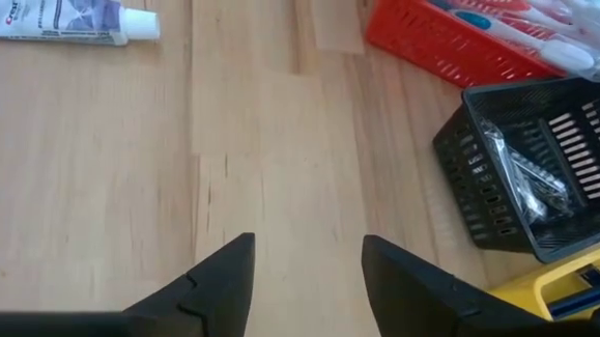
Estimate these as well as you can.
1. If the arm must stay on the far side of the toothbrush @ <564, 55> from the white toothpaste tube @ <76, 21>, which side of the toothbrush @ <564, 55> should it be on, left or right?
right
2. If sunlight bounced off a mirror at the toothbrush @ <564, 55> and landed on the white toothpaste tube @ <76, 21>, which way in the frame would the reflected light travel, right or left?
left
